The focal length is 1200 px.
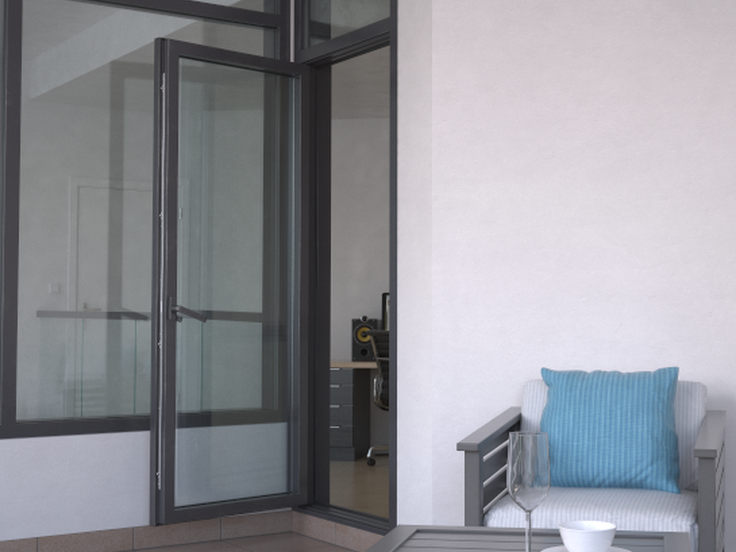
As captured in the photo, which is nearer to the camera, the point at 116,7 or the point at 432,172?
the point at 432,172

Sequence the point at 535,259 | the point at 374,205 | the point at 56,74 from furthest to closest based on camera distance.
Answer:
the point at 374,205, the point at 56,74, the point at 535,259

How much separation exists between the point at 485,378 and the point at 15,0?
2473 millimetres

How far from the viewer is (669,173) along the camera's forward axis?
4.43 m

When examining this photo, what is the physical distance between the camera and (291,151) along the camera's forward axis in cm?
550

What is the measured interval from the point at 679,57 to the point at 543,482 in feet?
8.33

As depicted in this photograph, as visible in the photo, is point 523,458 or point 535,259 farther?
point 535,259

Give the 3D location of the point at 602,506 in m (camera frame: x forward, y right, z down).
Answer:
(3.67, 0.73, 0.72)

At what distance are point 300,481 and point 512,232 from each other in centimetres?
163

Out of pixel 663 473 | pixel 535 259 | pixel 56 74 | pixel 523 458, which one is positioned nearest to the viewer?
pixel 523 458

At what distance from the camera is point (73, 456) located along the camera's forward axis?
16.6ft

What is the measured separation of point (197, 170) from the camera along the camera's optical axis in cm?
517

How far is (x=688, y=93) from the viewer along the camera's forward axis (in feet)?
14.5

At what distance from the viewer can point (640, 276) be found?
444 centimetres

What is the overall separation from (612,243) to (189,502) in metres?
2.08

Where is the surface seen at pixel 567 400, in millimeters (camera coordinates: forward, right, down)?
(4077, 687, 427)

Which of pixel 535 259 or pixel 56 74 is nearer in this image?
pixel 535 259

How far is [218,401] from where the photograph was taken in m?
5.21

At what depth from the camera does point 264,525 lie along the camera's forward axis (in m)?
5.51

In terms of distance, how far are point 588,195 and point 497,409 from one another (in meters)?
0.89

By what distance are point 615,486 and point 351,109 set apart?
5.82 meters

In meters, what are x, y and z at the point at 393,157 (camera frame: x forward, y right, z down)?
(4.89, 0.11, -0.48)

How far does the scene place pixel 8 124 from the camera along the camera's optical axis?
5014 mm
